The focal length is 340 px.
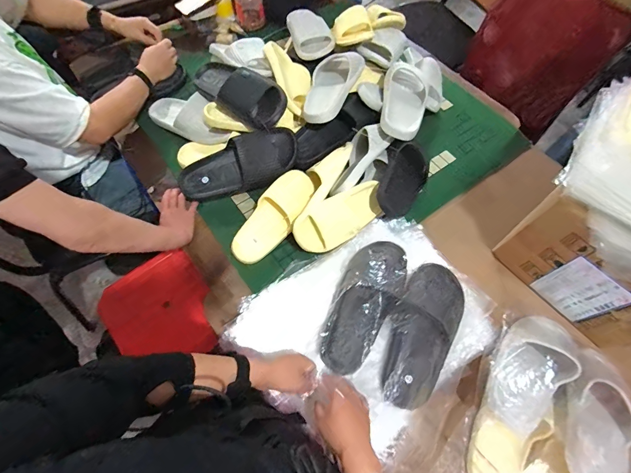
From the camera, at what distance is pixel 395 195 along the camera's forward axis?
0.733m

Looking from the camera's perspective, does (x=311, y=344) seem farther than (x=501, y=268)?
No

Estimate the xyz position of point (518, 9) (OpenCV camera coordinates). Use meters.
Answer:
(0.687, -0.770, 1.144)

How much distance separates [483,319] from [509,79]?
1.033 metres

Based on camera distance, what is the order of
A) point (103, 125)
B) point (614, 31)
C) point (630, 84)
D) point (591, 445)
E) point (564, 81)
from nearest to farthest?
point (591, 445) < point (630, 84) < point (103, 125) < point (614, 31) < point (564, 81)

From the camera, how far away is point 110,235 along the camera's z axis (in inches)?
21.96

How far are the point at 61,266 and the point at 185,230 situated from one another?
1.659ft

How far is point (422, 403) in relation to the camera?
0.577 m

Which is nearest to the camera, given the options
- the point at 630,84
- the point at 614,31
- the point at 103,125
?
the point at 630,84

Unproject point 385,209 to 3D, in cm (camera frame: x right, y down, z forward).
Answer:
(14.5, -5.6, 70.1)

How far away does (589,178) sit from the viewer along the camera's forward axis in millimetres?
536

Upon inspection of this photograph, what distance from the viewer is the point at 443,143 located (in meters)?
0.895

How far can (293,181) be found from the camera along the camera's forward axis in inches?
29.13

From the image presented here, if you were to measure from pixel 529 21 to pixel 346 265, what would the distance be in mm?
1125

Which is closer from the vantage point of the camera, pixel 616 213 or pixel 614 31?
pixel 616 213

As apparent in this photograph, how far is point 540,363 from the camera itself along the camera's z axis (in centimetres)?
56.8

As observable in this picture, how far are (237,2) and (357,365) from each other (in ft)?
3.667

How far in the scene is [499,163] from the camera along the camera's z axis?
88.2cm

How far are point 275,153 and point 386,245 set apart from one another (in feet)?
1.043

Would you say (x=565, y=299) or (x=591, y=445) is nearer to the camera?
(x=591, y=445)

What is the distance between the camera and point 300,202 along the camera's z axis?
2.378ft

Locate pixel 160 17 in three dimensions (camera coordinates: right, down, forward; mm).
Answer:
(-475, -670, 1037)

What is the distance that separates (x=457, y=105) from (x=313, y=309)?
0.713 meters
